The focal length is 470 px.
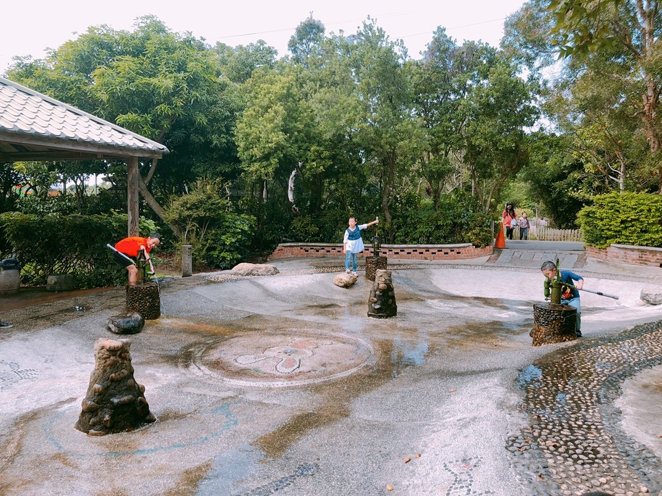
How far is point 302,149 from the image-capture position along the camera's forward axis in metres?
16.3

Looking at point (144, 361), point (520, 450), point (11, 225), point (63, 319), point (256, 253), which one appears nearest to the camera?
point (520, 450)

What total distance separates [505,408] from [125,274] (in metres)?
8.65

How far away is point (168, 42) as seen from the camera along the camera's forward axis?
50.0 ft

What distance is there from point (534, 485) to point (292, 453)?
1655mm

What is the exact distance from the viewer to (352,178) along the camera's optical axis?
16.3m

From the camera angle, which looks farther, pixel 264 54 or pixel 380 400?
pixel 264 54

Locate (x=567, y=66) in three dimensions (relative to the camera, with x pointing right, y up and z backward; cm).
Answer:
(762, 584, -1498)

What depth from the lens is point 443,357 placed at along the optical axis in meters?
5.81

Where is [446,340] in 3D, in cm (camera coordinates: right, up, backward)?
(166, -134, -671)

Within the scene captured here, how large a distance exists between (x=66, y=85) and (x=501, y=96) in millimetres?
14003

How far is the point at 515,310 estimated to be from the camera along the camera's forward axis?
367 inches

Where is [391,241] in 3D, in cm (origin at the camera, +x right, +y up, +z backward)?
(215, 25, -1656)

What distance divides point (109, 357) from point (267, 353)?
90.7 inches

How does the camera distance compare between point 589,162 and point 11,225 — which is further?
point 589,162

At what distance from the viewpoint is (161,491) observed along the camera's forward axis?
3006 mm

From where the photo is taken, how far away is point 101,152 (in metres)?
8.41

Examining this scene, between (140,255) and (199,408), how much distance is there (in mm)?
3946

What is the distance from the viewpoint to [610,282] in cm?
1110

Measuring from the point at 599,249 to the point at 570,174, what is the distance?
8337 millimetres

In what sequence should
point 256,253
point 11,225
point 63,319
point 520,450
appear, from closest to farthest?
point 520,450 < point 63,319 < point 11,225 < point 256,253

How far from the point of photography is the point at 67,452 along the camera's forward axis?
11.4 ft

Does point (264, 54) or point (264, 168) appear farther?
point (264, 54)
